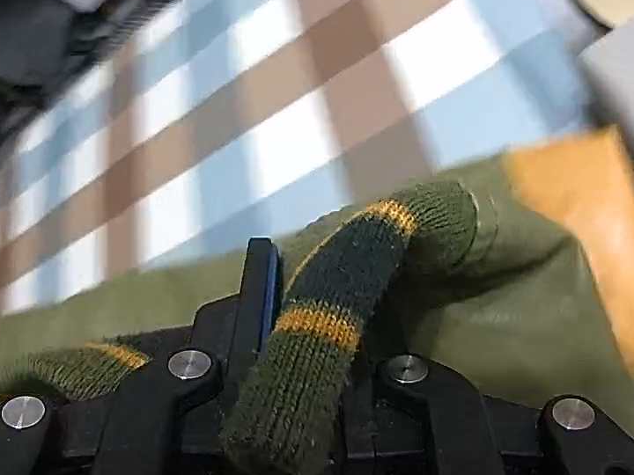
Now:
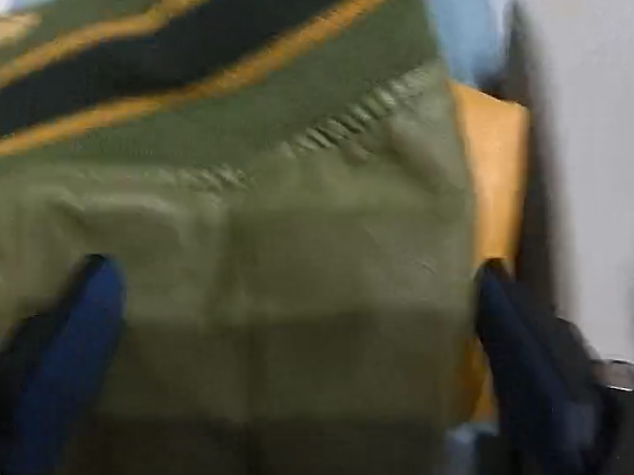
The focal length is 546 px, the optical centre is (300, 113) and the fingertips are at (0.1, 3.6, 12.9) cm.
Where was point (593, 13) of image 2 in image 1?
out of view
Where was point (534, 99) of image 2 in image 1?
[623, 125]
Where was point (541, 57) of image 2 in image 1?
[614, 97]
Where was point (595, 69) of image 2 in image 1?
out of view
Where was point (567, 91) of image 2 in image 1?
out of view
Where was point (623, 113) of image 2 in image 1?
out of view
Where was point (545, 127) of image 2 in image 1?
out of view
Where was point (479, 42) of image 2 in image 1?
[570, 87]
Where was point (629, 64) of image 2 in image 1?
out of view
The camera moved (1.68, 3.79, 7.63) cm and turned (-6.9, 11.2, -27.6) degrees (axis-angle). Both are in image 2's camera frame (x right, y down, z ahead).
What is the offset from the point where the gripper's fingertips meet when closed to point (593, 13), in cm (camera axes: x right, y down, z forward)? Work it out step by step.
Match in image 1: out of view, so can't triangulate
Depth by eye ≈ 15.8 cm
Right of the camera ≈ 9.6 cm
Down from the camera ≈ -3.3 cm
From the fingertips = (right, down, depth) - fingertips = (9.6, -3.3, 15.8) - (0.1, 3.6, 12.9) = (9.5, -6.9, 2.9) cm
Would closing now pinch that exact spot? no
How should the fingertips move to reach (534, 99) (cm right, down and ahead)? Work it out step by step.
Match in image 1: (623, 125)
Lens distortion: too large to triangulate
Depth by eye ≈ 15.0 cm
Right of the camera ≈ 6.9 cm
Down from the camera ≈ -0.4 cm
From the fingertips = (right, down, depth) - fingertips = (6.9, -0.4, 15.0) - (0.1, 3.6, 12.9) = (6.8, -4.0, 2.1) cm
Would closing now pinch that exact spot? no
